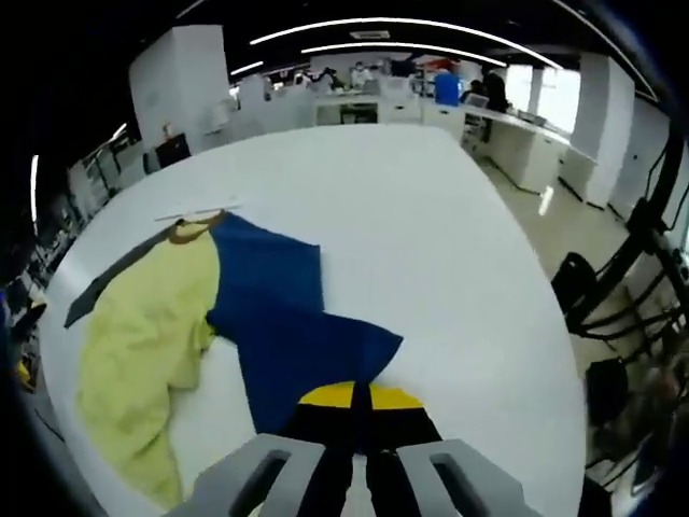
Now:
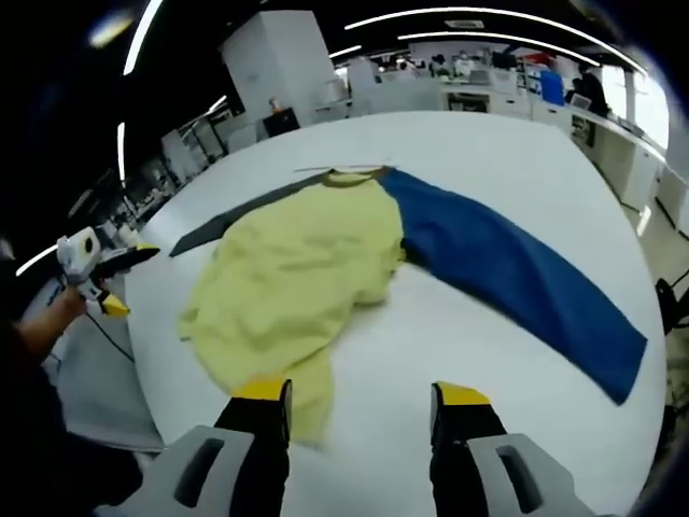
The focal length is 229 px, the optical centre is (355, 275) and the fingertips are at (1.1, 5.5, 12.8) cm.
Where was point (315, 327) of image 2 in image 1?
[149, 415]
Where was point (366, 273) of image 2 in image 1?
[178, 355]
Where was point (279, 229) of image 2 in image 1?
[129, 301]
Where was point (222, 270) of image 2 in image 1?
[92, 350]
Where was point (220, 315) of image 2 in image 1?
[93, 400]
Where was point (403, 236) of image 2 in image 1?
[213, 306]
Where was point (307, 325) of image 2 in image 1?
[143, 412]
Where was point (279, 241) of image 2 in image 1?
[128, 316]
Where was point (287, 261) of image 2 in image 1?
[132, 339]
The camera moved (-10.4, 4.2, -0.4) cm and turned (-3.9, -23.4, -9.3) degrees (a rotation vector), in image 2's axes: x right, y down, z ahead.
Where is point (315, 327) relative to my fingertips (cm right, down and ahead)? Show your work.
In image 1: (149, 415)
Lens distortion: too large to triangulate
Depth ≈ 19.2 cm
Right of the camera = (x − centre x) × depth / focal length = (315 − 355) × 19.2 / 229 = -3.4 cm
Down from the camera = (y − centre y) × depth / focal length = (327 − 275) × 19.2 / 229 = 4.4 cm
Offset = (right, down, depth) − fingertips = (-3.4, 4.4, 19.2) − (1.1, 5.5, 12.8) = (-4.5, -1.1, 6.4) cm
Is that point where the fingertips would close? no
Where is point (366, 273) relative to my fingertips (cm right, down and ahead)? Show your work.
In image 1: (178, 355)
Lens distortion: too large to triangulate
Depth ≈ 21.0 cm
Right of the camera = (x − centre x) × depth / focal length = (366 − 355) × 21.0 / 229 = 1.0 cm
Down from the camera = (y − centre y) × depth / focal length = (273 − 275) × 21.0 / 229 = -0.2 cm
Offset = (right, down, depth) − fingertips = (1.0, -0.2, 21.0) − (1.1, 5.5, 12.8) = (-0.1, -5.7, 8.2) cm
Is that point where the fingertips would close? no
